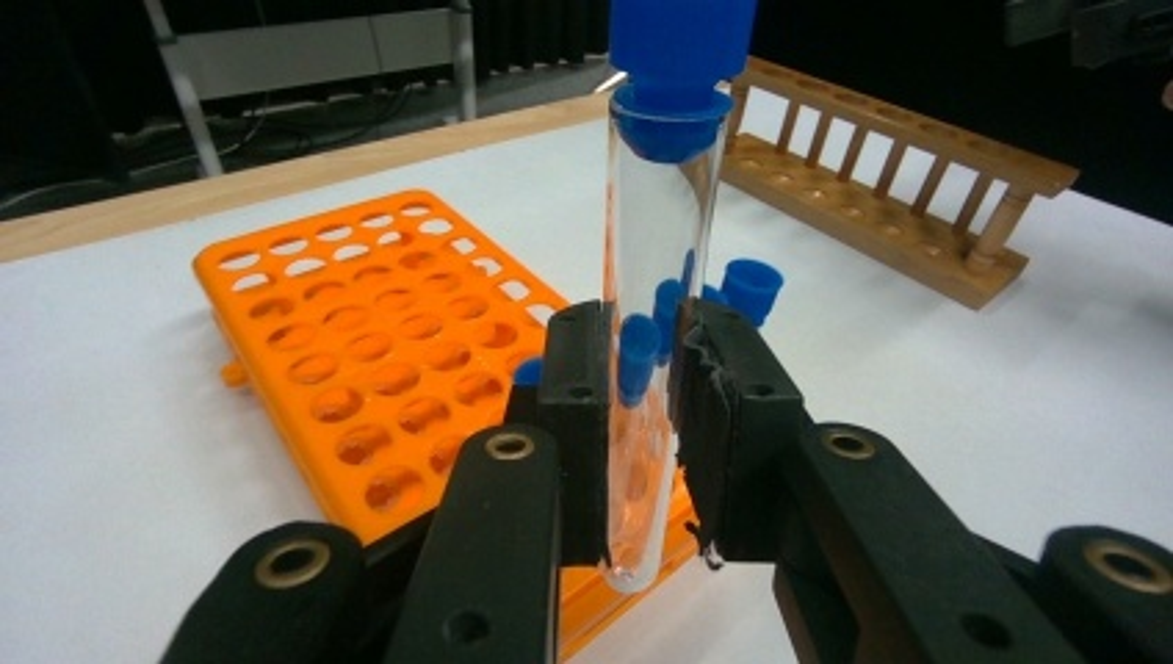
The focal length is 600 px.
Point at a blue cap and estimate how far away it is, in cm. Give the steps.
Pixel: (751, 283)
Opposite edges: (725, 277), (772, 300)
Span in pixels = sqrt((772 - 725)**2 + (300 - 277)**2) = 52 px
Real span ~ 1.4 cm
Depth = focal length * real span / span in pixels = 600 * 1.4 / 52 = 16.2 cm
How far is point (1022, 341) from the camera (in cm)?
35.1
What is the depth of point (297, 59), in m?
1.570
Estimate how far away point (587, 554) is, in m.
0.085
